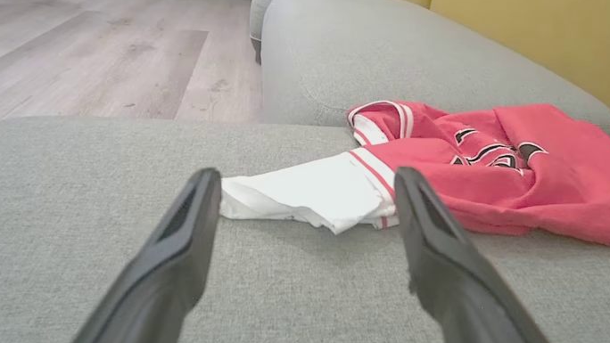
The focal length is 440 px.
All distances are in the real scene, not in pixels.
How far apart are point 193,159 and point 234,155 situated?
1.30 inches

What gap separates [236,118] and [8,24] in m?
1.46

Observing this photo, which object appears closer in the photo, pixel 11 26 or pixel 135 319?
pixel 135 319

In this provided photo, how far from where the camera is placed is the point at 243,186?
27.6 cm

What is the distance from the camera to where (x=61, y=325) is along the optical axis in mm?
206

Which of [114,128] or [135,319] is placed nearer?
[135,319]

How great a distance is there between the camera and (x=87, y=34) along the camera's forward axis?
1.98 m

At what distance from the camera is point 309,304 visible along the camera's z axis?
22.8cm

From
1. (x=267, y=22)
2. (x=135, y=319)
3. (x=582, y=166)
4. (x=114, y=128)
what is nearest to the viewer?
(x=135, y=319)

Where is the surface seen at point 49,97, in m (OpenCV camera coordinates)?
(-0.793, -0.230, 1.329)

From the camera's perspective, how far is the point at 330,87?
649 millimetres

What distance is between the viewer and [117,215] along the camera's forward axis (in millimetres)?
280

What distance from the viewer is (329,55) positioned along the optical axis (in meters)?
0.76

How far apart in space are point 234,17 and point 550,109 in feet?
8.04

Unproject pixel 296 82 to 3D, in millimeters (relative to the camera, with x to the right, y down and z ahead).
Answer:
(-14, -148, 712)

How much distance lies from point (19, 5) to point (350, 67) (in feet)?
8.21

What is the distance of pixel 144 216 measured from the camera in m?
0.28

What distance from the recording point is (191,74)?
5.385ft

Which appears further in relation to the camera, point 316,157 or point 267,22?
point 267,22

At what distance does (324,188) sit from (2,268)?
0.19 m

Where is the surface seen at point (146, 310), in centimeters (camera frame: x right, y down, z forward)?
(-2.4, 2.1, 6.7)

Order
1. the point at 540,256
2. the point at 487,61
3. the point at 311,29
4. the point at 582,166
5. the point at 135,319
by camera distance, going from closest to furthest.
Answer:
1. the point at 135,319
2. the point at 540,256
3. the point at 582,166
4. the point at 487,61
5. the point at 311,29

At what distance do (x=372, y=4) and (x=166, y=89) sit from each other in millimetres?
743
